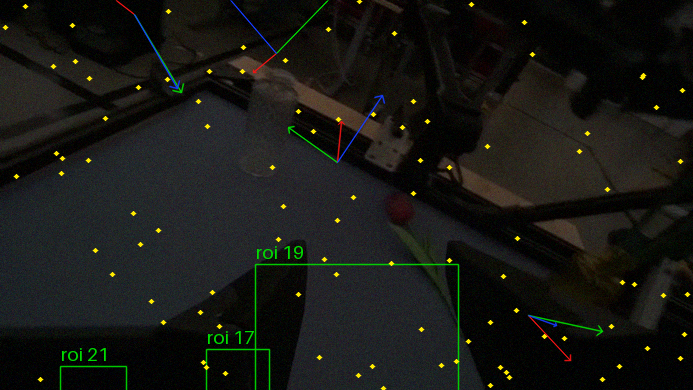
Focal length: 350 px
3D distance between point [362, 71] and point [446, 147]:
292.4 centimetres.
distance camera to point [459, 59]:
322.5 centimetres.
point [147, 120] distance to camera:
46.7 centimetres.
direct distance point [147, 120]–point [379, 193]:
33.8 centimetres.
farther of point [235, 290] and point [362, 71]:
Point [362, 71].
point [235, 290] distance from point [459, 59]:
356.9 centimetres.
